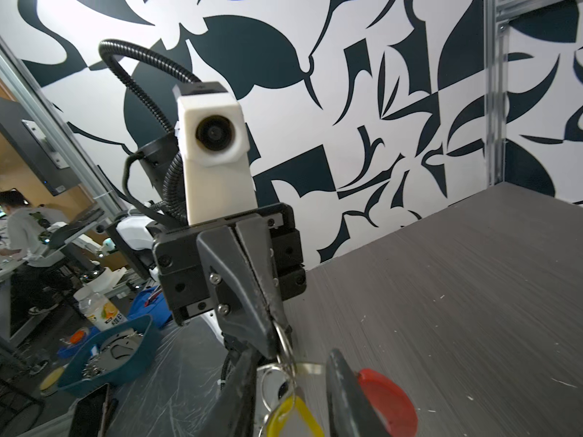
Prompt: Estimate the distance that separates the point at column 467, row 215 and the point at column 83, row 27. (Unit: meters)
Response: About 0.969 m, straight-line.

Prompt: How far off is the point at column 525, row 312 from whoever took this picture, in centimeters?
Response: Close to 41.4 cm.

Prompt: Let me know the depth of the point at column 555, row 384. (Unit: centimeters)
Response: Roughly 32.9 cm from the viewpoint.

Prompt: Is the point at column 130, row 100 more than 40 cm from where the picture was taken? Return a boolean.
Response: True

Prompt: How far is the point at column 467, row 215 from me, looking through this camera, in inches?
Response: Roughly 25.8 in from the viewpoint.

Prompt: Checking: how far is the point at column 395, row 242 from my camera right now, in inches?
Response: Depth: 26.5 in.

